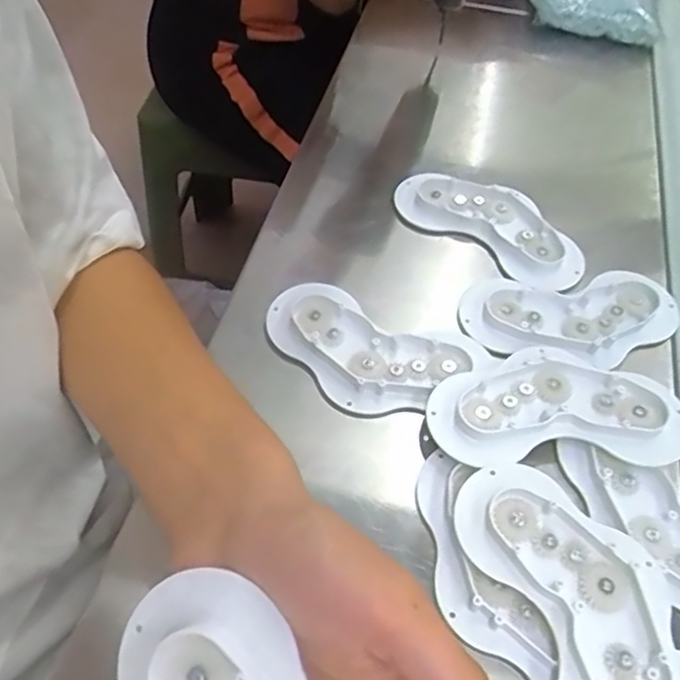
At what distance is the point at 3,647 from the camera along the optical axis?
1.145ft

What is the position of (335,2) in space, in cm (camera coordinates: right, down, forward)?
(-0.4, -34.3, 63.8)

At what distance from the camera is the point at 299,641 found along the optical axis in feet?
0.668

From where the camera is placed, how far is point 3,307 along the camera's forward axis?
0.930ft

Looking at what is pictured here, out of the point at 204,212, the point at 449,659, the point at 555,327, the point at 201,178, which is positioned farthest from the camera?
the point at 204,212

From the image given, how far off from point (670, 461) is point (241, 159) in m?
0.703

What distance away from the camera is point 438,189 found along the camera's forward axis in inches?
18.94

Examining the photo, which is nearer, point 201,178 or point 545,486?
point 545,486

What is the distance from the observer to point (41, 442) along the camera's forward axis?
34.9 cm

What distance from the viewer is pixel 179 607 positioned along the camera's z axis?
216 millimetres

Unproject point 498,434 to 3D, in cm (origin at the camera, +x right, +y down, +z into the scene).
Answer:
(8.8, 5.2, 34.9)

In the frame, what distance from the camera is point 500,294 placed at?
42.6cm

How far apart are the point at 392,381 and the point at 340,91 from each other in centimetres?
30.5

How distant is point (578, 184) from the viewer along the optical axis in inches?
31.16

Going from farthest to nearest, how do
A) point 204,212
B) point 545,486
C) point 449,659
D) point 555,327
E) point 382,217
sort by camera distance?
point 204,212
point 382,217
point 555,327
point 545,486
point 449,659

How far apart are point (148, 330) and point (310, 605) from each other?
0.169 meters

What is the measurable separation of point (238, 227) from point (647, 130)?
40.87 inches

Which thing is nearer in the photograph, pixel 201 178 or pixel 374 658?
pixel 374 658

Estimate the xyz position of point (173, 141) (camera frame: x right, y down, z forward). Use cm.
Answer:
(-25.9, -31.0, 98.7)

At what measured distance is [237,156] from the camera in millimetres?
886

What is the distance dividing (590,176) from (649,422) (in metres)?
0.482

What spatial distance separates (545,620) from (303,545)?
16.2 cm

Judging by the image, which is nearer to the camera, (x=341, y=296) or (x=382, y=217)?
(x=341, y=296)
